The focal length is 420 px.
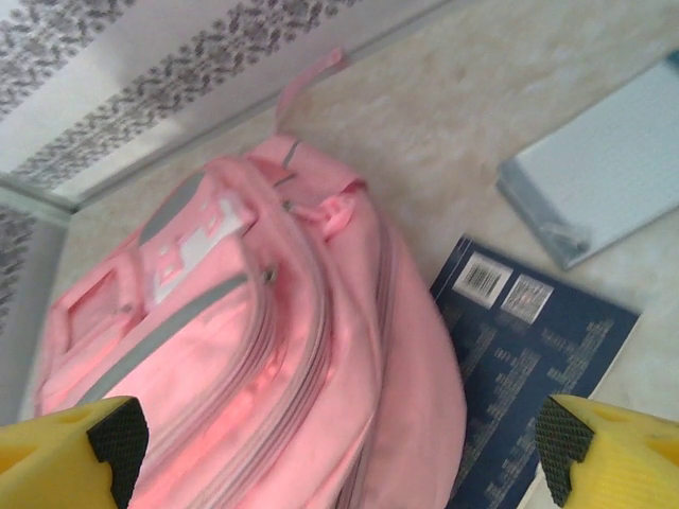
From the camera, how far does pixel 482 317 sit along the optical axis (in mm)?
302

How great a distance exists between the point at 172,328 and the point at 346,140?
0.28 metres

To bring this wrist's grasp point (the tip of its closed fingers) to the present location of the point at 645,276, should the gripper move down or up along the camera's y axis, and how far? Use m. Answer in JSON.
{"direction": "up", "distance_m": 0.024}

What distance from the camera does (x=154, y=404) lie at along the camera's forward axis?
226 millimetres

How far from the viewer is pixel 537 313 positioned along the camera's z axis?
0.28 m

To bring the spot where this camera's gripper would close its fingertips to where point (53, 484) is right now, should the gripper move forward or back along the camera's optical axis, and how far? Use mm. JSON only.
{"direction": "back", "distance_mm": 27}

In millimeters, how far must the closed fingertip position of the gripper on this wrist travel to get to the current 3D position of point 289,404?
120

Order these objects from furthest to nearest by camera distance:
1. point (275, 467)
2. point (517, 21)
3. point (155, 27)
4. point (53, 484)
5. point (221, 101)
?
1. point (221, 101)
2. point (155, 27)
3. point (517, 21)
4. point (275, 467)
5. point (53, 484)

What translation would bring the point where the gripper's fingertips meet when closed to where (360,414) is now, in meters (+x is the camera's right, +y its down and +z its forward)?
(0.009, 0.040, 0.109)

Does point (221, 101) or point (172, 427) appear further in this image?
point (221, 101)

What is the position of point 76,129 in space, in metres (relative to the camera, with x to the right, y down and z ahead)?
(-0.404, -0.199, 0.635)

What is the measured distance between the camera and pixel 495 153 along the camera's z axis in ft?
1.13

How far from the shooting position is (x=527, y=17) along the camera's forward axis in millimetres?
373

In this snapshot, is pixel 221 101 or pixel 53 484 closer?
pixel 53 484

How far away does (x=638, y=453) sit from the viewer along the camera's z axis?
0.212 ft

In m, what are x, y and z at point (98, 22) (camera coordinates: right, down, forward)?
(-0.278, -0.272, 0.475)

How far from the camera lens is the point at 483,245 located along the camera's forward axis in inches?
12.57

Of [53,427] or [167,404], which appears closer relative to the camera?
[53,427]

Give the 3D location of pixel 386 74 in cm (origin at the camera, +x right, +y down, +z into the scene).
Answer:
(5.0, -19.8, 44.7)

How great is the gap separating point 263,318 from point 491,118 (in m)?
0.27

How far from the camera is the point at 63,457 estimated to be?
0.07 m

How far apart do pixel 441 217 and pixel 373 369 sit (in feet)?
0.59

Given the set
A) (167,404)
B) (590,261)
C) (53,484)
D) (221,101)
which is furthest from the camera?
(221,101)

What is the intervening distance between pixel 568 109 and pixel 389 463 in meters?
0.29

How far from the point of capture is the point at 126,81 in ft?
1.81

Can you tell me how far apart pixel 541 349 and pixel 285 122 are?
15.32 inches

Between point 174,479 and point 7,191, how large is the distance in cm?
77.4
